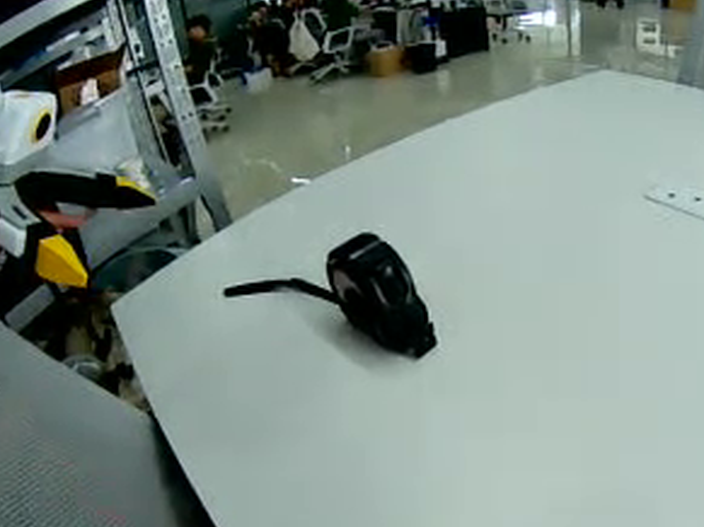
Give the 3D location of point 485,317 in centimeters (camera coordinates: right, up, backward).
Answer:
(11.5, -4.7, -43.4)

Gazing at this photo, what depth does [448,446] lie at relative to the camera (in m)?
0.33

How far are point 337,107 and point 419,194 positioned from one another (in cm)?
396.9

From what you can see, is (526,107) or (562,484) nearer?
(562,484)

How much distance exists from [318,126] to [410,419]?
3897 millimetres

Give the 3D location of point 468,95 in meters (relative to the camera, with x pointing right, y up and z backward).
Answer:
(0.839, 1.353, -3.860)

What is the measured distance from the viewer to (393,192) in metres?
0.70

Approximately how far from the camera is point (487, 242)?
21.02 inches

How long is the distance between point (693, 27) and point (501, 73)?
353.0cm

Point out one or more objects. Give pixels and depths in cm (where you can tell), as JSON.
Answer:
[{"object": "tape measure", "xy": [381, 296], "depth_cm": 40.5}, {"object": "grey mesh chair", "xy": [105, 506]}]

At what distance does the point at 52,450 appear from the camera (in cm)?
29.2

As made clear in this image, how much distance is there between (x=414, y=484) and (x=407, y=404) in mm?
73

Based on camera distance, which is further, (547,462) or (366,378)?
(366,378)

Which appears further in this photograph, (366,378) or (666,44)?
(666,44)

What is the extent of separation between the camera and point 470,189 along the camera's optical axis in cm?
65.2

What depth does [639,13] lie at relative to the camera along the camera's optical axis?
5.12 meters

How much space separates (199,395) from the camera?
45.5cm

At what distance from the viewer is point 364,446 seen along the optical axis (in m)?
0.35
